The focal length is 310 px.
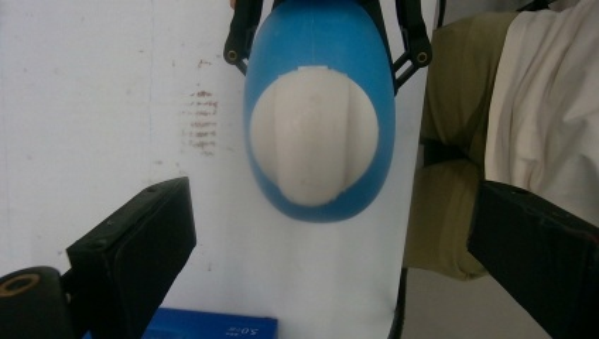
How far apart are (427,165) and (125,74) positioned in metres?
0.445

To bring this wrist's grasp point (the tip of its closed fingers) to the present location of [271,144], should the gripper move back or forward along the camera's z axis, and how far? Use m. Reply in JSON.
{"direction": "back", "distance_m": 0.030}

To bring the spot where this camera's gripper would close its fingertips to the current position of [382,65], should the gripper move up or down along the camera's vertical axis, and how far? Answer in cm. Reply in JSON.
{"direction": "up", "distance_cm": 4.4}

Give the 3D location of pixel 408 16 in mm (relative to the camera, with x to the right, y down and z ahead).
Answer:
(52, -73, 144)

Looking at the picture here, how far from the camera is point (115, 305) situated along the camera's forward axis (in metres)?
0.061

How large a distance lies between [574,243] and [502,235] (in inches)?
0.78

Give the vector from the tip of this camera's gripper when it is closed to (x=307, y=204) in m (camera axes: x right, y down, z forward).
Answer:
(-0.008, 0.002, -0.031)

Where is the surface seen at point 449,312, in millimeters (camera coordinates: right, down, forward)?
(500, 476, 1015)

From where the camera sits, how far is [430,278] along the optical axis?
1004mm

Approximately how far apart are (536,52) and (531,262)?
0.400 meters

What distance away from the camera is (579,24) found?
344 millimetres

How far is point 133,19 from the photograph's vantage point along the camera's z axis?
335 millimetres

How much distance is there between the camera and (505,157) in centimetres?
37.8

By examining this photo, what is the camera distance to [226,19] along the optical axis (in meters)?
0.328

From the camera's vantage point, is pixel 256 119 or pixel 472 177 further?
pixel 472 177

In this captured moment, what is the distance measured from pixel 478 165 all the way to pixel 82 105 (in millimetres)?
517

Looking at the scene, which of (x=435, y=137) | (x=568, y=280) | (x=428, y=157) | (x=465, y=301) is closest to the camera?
(x=568, y=280)

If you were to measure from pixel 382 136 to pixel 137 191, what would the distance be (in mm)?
341

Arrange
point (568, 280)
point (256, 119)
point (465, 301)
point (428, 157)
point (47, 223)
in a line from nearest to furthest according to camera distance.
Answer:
point (568, 280), point (256, 119), point (47, 223), point (428, 157), point (465, 301)

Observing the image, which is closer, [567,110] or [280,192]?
[280,192]

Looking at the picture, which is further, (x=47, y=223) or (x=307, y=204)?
(x=47, y=223)

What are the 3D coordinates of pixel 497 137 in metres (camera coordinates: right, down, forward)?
(0.248, -0.040, 0.381)

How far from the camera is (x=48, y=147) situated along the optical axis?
0.359 m

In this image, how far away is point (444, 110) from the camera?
1.390ft

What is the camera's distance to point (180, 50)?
1.100 feet

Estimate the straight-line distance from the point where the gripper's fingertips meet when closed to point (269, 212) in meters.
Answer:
0.243

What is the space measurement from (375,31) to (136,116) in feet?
1.042
